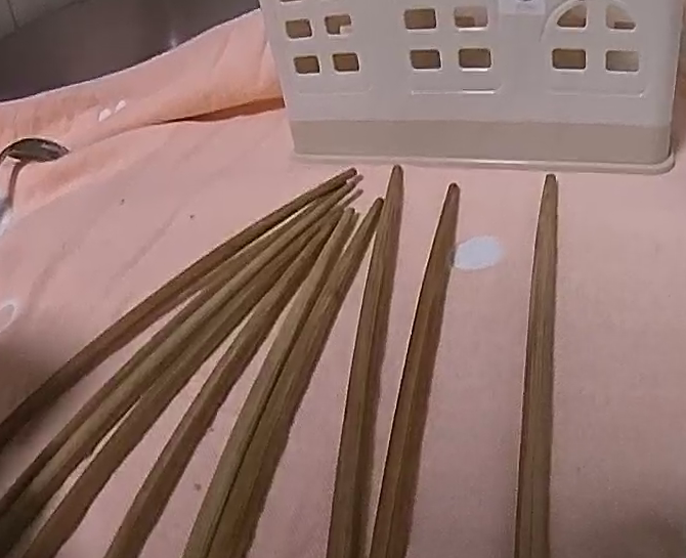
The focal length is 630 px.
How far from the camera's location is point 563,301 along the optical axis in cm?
19.7

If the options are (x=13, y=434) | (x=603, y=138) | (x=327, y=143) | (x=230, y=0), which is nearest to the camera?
(x=13, y=434)

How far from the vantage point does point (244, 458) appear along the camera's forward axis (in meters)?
0.17

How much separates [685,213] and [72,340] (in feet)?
0.84

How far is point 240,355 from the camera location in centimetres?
20.9

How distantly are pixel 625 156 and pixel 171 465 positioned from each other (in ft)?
0.72

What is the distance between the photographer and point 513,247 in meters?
0.23

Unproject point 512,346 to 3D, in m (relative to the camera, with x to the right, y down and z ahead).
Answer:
(0.051, 0.020, 0.185)

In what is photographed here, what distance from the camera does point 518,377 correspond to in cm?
17.5

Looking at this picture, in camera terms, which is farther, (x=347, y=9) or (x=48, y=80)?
(x=48, y=80)

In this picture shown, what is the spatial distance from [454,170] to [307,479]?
0.17 m

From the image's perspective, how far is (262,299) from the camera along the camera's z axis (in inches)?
9.25

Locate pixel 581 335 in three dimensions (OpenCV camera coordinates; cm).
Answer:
(7.2, 1.6, 18.2)

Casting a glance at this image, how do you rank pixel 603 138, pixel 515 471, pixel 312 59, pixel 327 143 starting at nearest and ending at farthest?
pixel 515 471
pixel 603 138
pixel 312 59
pixel 327 143

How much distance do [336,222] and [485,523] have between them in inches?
6.05

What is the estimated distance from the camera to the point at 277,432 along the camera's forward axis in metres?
0.18

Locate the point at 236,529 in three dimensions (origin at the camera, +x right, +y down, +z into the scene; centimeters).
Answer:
(-3.0, 6.3, 15.4)

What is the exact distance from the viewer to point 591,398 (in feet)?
0.53

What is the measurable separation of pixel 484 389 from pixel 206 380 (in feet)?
0.31

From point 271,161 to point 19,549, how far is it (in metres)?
0.23

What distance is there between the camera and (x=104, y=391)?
21.5cm

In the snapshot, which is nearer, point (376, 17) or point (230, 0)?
point (376, 17)
